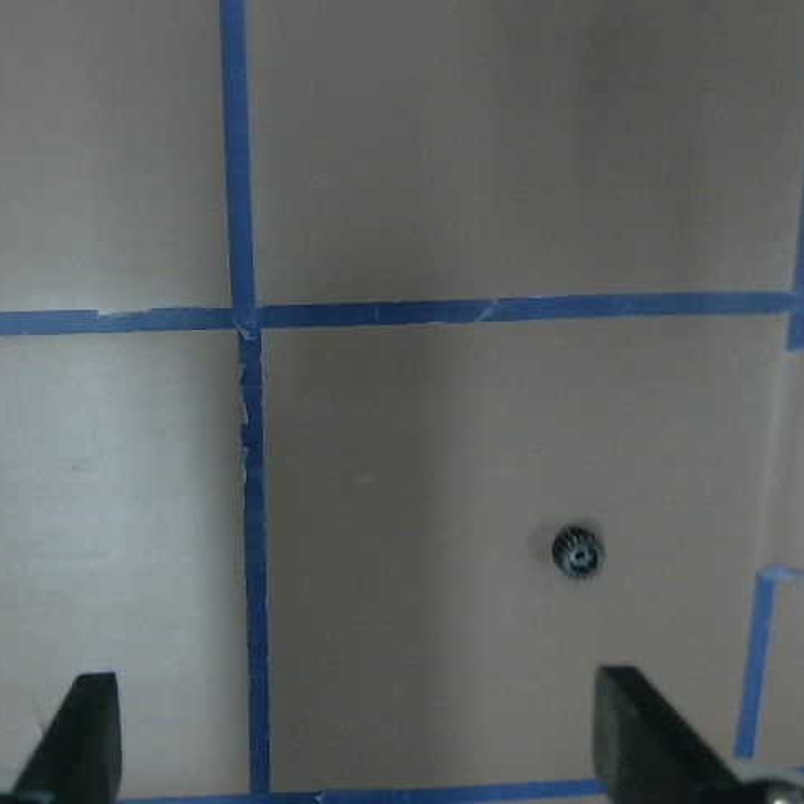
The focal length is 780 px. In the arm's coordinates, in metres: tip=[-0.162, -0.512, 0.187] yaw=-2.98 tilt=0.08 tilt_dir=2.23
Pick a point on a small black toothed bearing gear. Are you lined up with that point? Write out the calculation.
Small black toothed bearing gear: at (578, 551)
Where the gripper would land: (305, 456)
Error right in the image ~ 0.125 m
Error up in the image ~ -0.049 m
Image right, in the arm's axes = (cos(yaw), sin(yaw)) = (cos(-2.98), sin(-2.98)) = (-0.987, -0.161)
Image up, in the arm's axes = (-sin(yaw), cos(yaw)) = (0.161, -0.987)
Move = error right * image right + error up * image up = 0.125 * (-0.987, -0.161) + (-0.049) * (0.161, -0.987) = (-0.131, 0.028) m
Goal = tip + move = (-0.162, -0.512) + (-0.131, 0.028) = (-0.293, -0.484) m
Distance to move = sqrt((-0.131)**2 + 0.028**2) = 0.134 m
Lined up (within 0.02 m)? 0.134 >= 0.02, so no
